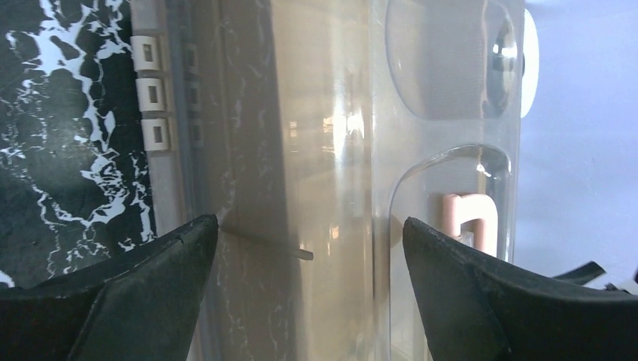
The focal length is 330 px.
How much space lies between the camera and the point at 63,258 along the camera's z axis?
0.767 feet

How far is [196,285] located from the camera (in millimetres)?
123

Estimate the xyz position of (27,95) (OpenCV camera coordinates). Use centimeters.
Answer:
(-19.0, -5.9, 21.4)

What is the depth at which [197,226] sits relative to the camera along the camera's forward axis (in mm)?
126

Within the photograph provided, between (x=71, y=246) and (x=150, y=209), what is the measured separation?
59 mm

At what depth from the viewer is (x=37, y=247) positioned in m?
0.224

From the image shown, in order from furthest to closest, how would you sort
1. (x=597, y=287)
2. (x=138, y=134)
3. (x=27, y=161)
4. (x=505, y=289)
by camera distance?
(x=597, y=287)
(x=138, y=134)
(x=27, y=161)
(x=505, y=289)

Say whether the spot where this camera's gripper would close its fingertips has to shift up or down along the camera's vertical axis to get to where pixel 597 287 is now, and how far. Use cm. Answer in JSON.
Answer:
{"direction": "down", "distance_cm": 13.7}

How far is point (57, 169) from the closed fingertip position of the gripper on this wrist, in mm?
196

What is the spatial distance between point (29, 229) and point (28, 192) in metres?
0.025

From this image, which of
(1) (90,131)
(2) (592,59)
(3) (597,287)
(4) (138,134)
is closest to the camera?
(1) (90,131)

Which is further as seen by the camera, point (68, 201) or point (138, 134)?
point (138, 134)

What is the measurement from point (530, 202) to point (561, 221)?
0.080 meters

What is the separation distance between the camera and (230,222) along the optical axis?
152 mm

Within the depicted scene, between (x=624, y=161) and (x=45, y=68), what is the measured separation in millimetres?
970

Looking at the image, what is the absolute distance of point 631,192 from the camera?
0.687 meters

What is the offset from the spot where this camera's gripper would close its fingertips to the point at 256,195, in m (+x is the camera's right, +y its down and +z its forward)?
(-0.022, -0.013, -0.010)

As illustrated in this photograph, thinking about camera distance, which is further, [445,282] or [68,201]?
[68,201]

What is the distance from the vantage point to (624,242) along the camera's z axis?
27.98 inches

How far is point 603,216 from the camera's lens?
2.388ft

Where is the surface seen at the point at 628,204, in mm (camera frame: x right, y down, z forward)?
(681, 44, 693)

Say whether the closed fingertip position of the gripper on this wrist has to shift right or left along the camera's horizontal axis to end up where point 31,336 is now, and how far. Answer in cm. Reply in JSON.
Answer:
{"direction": "left", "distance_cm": 4.4}

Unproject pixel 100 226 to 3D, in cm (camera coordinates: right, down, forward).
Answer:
(-16.3, 3.2, 24.7)

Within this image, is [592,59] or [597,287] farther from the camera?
[592,59]

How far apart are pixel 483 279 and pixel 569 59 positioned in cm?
89.2

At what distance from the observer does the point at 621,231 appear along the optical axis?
2.335 feet
